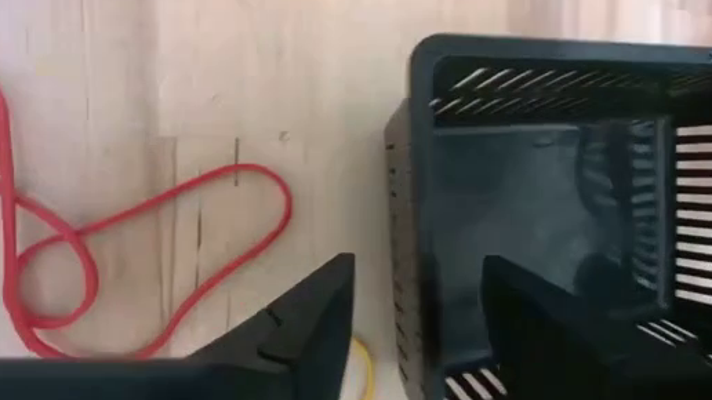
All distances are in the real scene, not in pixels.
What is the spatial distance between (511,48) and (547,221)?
9.6 centimetres

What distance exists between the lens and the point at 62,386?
3.8cm

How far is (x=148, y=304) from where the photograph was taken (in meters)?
0.13

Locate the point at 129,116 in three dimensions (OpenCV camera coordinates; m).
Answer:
(-0.060, -0.022, 0.121)

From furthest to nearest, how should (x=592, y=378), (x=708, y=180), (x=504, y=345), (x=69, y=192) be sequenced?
(x=708, y=180) > (x=69, y=192) > (x=504, y=345) > (x=592, y=378)

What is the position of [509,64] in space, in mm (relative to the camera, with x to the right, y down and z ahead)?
(32, -28, 90)

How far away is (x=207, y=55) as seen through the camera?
126 mm

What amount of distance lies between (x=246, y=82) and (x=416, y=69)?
65mm

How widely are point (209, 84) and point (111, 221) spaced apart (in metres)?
0.04

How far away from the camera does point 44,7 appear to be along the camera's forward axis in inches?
4.49

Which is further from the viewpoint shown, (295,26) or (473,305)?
(473,305)

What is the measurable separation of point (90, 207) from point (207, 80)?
45 mm

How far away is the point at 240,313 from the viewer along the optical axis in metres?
0.13

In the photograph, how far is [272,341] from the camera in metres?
0.06

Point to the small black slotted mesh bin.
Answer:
(555, 220)

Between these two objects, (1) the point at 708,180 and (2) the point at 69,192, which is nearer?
(2) the point at 69,192

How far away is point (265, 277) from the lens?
0.443 feet

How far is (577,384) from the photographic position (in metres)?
0.06
